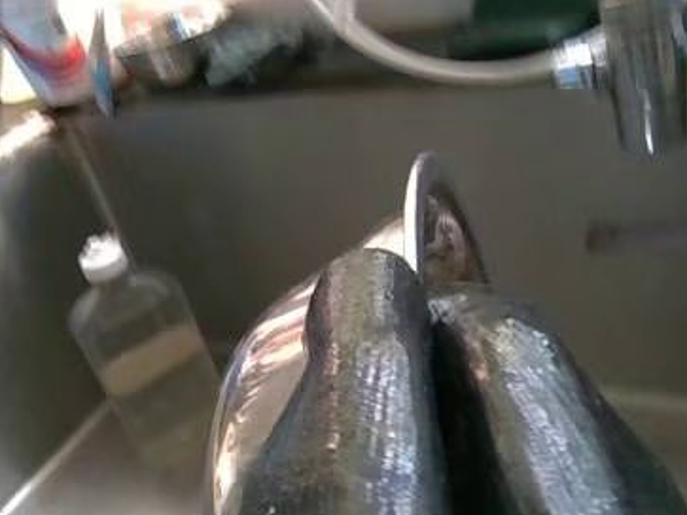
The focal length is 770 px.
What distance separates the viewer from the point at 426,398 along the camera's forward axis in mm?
66

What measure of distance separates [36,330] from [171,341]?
0.12 meters

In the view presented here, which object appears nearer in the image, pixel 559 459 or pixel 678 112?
pixel 559 459

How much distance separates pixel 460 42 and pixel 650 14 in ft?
0.57

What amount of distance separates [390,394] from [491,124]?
0.38m

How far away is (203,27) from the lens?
503mm

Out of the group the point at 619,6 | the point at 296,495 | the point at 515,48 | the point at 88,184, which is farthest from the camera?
the point at 88,184

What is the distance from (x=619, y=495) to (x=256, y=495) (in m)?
0.03

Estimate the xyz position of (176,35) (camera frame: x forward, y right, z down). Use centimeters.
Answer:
(51.2, -11.4, -15.1)

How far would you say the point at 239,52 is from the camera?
483mm

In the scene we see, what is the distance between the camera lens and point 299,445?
0.197 ft

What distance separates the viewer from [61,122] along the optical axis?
0.57 meters

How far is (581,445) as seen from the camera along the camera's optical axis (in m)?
0.06

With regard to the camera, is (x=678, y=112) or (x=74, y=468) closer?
(x=678, y=112)

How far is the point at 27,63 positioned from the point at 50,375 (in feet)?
0.77

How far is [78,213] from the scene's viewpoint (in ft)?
1.91

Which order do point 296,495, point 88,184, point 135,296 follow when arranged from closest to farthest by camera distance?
point 296,495 → point 135,296 → point 88,184

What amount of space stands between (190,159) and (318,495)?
1.658ft

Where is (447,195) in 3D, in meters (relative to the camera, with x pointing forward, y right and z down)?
(0.144, 0.019, -0.012)

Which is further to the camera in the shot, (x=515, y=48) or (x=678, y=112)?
(x=515, y=48)

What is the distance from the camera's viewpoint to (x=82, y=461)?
570 millimetres

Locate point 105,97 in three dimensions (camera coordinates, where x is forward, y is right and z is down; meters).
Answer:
(0.538, -0.172, -0.114)

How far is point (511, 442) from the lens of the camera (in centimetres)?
6.3
